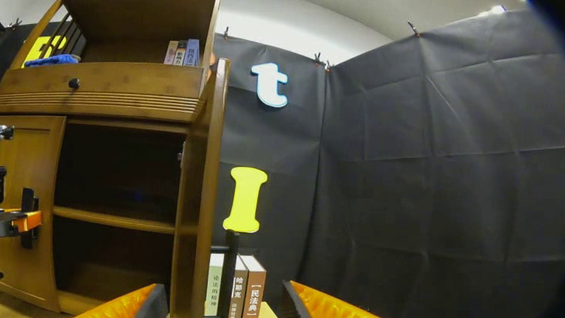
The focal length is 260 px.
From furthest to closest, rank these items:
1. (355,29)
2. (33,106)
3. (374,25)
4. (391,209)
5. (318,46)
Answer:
(374,25) > (355,29) > (318,46) > (391,209) > (33,106)

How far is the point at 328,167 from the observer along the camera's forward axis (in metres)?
1.247

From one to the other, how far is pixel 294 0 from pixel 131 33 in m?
1.618

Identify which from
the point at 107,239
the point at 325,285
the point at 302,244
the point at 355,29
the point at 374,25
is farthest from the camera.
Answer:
the point at 374,25

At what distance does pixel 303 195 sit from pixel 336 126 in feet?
1.436

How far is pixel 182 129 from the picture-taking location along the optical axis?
499 millimetres

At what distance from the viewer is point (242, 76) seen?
124.0 centimetres

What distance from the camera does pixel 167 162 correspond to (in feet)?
2.782

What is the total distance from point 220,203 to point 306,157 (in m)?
0.510

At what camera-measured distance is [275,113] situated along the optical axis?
1.263 meters

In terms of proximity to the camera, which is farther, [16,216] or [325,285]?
[325,285]

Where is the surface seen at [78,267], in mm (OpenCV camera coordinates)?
(-721, 458, 594)

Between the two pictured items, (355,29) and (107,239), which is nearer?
(107,239)

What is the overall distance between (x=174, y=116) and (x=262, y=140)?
744mm

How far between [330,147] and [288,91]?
1.350 feet

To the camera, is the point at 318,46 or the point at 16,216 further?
the point at 318,46

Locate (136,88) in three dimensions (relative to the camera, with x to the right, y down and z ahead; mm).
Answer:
(-314, -188, 464)

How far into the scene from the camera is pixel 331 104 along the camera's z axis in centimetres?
135.1

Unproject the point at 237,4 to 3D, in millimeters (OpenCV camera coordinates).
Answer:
(-253, -1351, 1543)

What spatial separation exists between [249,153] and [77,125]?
820 millimetres

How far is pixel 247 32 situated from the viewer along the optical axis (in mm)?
1444

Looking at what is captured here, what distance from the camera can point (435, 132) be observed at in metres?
0.820

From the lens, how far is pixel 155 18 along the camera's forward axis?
75.7cm
